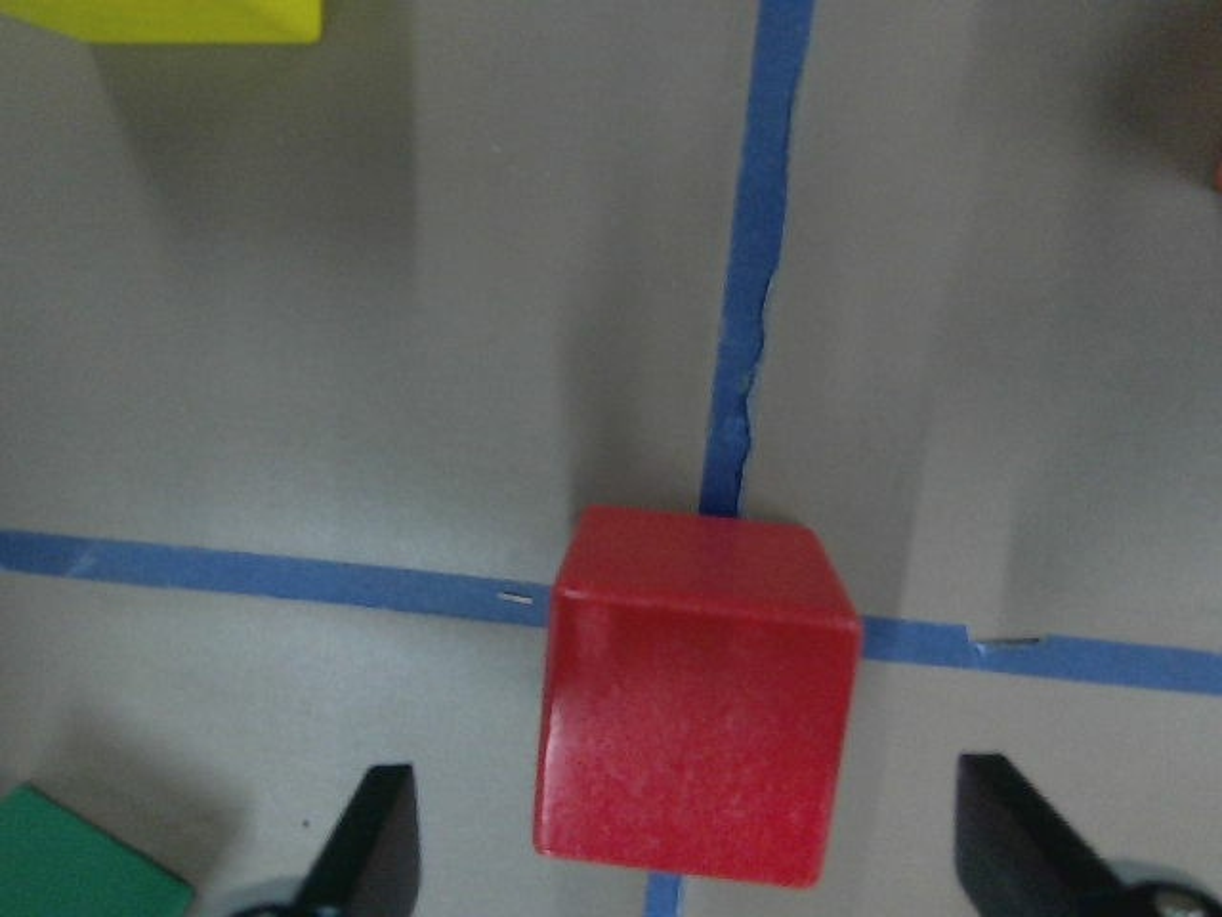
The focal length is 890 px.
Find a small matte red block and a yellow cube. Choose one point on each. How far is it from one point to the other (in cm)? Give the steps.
Small matte red block: pixel (707, 635), depth ≈ 14.0 cm
Yellow cube: pixel (163, 27), depth ≈ 15.6 cm
Difference across the image ≈ 14.0 cm
Depth difference = 15.6 - 14.0 = 1.6 cm
Total distance = √(difference across the image² + depth difference²) = √(14.0² + 1.6²) = 14.1 cm
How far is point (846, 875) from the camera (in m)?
0.204
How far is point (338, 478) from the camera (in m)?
0.189
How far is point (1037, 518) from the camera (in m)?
0.182
